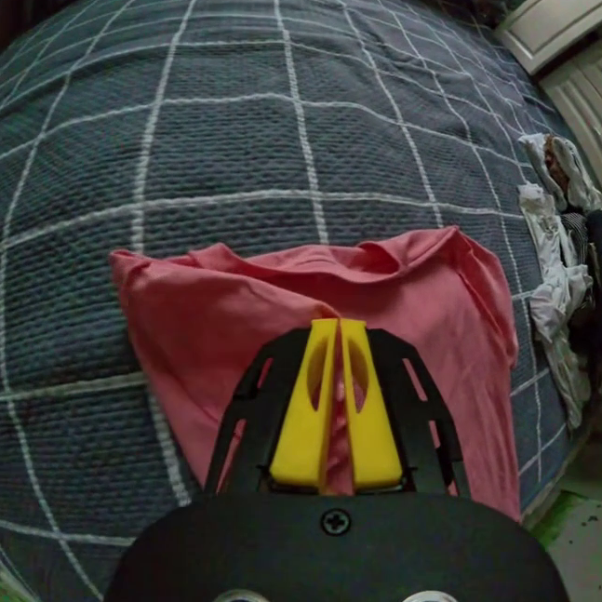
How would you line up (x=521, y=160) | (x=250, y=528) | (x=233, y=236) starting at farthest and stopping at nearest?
1. (x=521, y=160)
2. (x=233, y=236)
3. (x=250, y=528)

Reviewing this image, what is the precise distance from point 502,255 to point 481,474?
33.1cm

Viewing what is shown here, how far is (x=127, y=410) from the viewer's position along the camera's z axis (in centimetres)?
17.4

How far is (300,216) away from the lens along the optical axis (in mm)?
245

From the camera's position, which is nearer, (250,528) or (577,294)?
(250,528)

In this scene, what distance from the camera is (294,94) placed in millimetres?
279

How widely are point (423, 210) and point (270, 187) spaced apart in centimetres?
19.1

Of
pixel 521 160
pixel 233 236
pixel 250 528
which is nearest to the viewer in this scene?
pixel 250 528

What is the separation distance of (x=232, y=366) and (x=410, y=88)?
536 mm

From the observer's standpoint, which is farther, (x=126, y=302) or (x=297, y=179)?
(x=297, y=179)

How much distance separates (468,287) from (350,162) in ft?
0.673

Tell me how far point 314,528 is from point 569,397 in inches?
23.62

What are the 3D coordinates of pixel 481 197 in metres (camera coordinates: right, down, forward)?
(0.286, -0.176, 0.342)

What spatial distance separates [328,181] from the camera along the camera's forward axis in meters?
0.263

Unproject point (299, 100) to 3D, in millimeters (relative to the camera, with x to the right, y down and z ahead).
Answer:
(-12, -254, 278)

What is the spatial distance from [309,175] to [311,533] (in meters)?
0.280

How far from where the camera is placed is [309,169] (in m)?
0.258

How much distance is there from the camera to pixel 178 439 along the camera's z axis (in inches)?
6.88

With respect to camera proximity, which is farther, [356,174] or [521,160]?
[521,160]

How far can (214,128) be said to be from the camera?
0.790ft

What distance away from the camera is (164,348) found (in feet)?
0.595

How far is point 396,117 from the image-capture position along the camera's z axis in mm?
326

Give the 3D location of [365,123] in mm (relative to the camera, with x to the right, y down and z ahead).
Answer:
(77, -239, 298)
